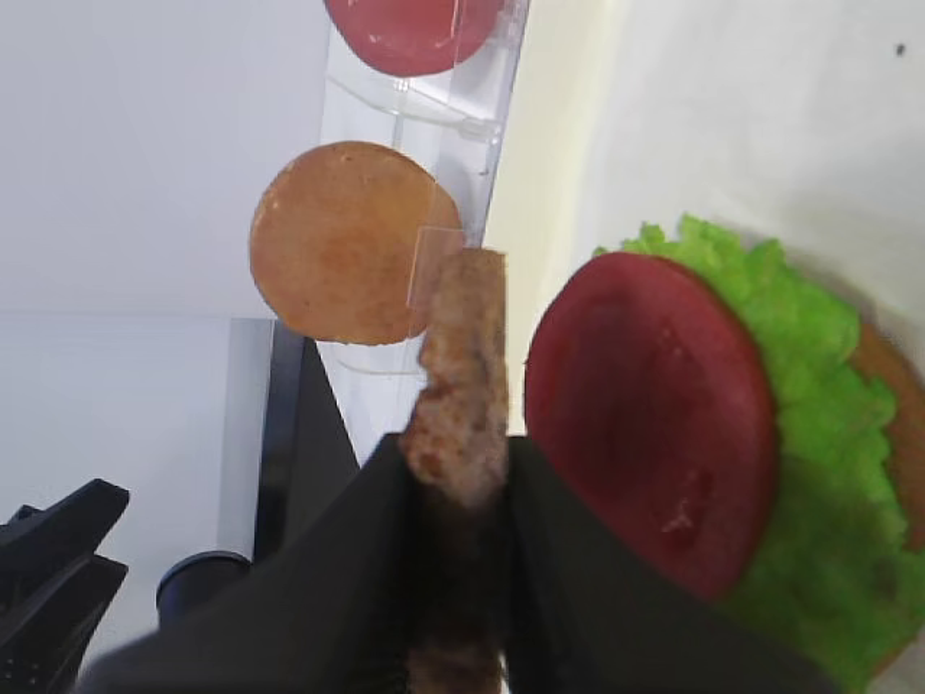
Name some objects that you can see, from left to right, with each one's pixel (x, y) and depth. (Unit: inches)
brown round patty: [334, 234]; 12.4 in
red tomato slice: [396, 38]; 11.6 in
clear plastic container: [451, 123]; 14.2 in
red tomato slice: [645, 393]; 6.3 in
green lettuce leaf: [831, 577]; 4.9 in

